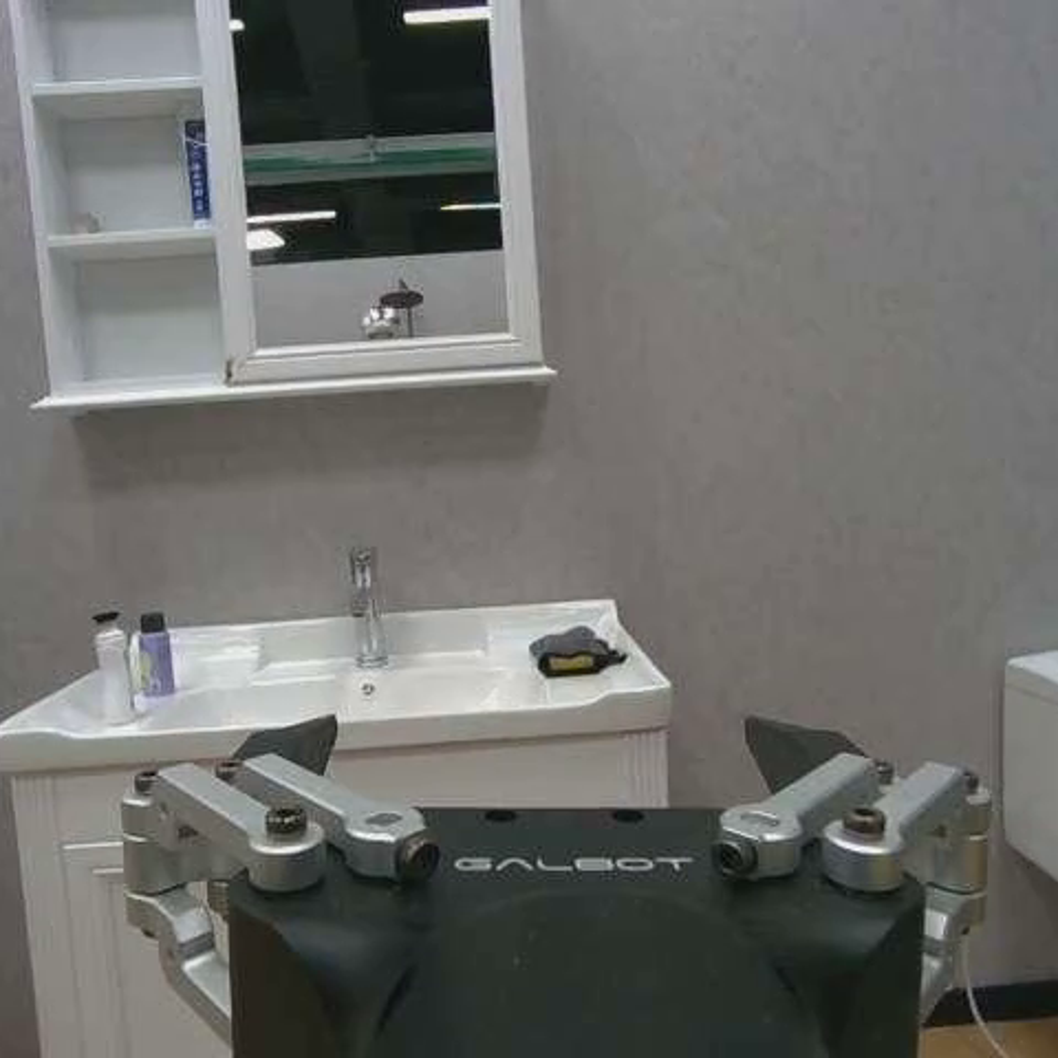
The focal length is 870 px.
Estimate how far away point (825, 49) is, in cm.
130.8
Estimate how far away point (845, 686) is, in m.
1.408
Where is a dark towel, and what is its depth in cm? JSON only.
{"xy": [574, 653], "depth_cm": 120.0}
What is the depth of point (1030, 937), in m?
1.437
